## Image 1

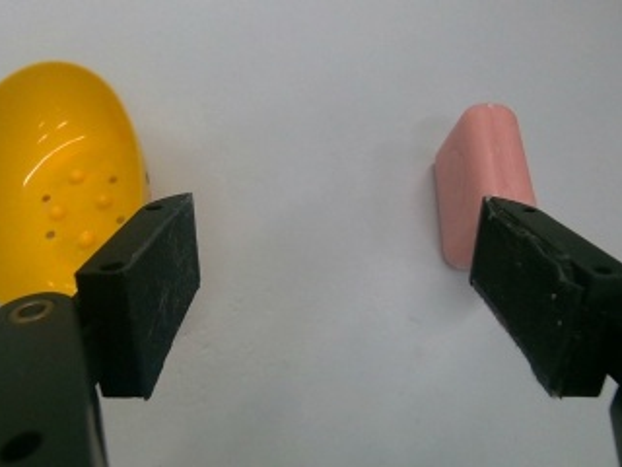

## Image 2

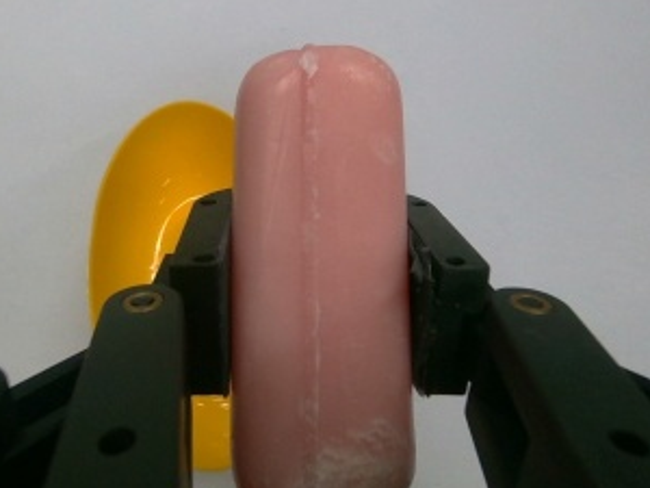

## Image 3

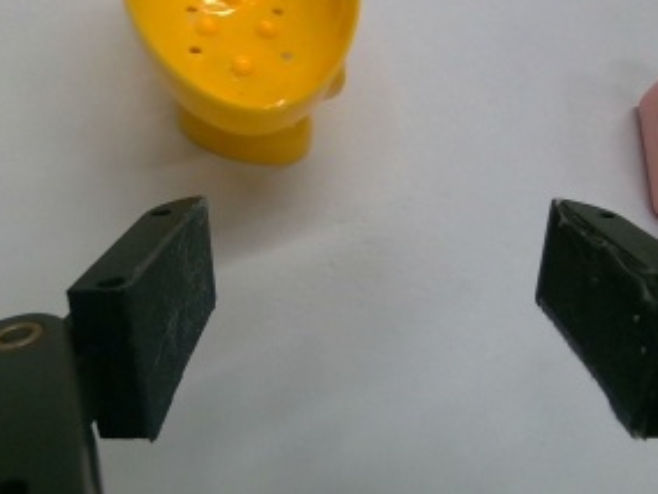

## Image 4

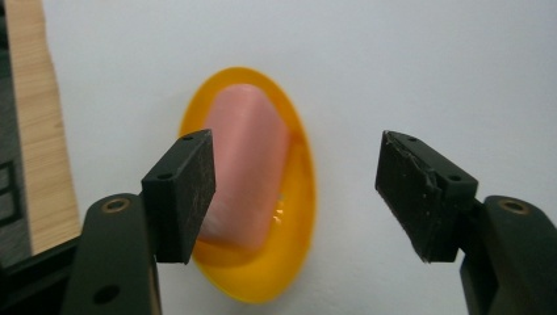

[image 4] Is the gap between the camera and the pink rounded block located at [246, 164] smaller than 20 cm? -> Yes
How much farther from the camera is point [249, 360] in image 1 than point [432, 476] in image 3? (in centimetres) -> 5.4
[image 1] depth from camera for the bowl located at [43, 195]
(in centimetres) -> 20.0
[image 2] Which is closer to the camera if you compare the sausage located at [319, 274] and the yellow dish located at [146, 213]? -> sausage
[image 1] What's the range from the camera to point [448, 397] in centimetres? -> 20.3
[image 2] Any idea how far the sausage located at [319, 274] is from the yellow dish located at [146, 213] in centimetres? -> 12.2
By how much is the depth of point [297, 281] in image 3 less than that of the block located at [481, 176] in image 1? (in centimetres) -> 3.6
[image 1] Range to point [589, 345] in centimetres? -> 7.5
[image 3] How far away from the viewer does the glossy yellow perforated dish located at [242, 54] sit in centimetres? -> 17.6
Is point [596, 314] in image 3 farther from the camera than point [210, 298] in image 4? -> No
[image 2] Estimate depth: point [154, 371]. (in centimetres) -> 5.9
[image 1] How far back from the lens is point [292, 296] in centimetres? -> 21.7
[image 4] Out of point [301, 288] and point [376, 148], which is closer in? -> point [301, 288]
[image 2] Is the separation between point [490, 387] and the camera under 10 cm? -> Yes
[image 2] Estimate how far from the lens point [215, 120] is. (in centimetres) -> 17.7
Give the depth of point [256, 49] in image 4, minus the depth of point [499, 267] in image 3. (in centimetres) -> 6.1
